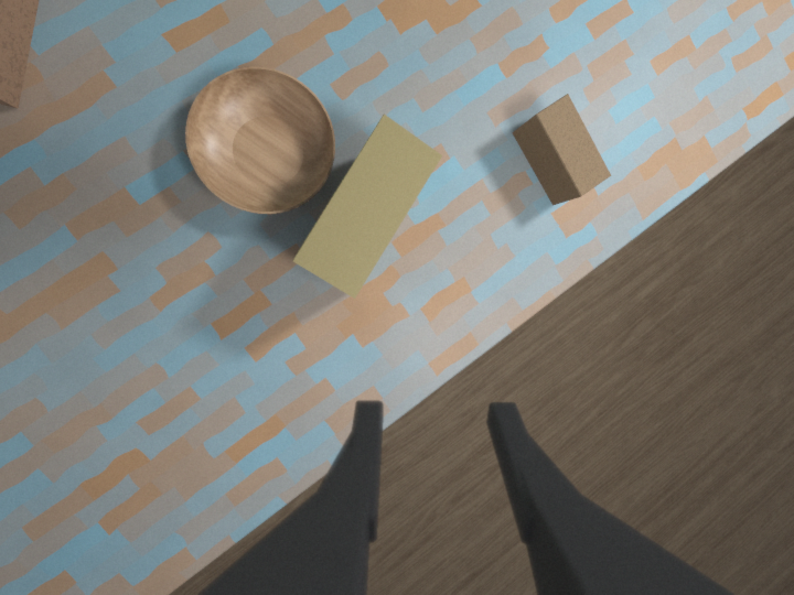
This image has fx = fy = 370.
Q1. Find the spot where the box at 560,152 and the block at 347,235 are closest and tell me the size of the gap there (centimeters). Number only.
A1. 10

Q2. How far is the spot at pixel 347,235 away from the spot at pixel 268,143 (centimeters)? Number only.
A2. 13

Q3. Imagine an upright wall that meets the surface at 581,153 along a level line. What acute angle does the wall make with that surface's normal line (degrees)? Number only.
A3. 0

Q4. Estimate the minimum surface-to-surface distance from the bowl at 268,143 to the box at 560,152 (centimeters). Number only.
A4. 16

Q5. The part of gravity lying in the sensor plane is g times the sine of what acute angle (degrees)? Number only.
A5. 10

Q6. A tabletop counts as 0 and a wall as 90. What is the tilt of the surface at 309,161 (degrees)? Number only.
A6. 25

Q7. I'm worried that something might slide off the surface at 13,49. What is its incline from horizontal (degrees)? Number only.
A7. 90

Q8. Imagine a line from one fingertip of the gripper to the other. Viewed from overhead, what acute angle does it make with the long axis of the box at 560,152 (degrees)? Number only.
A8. 56

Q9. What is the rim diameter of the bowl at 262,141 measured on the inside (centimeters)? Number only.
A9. 11

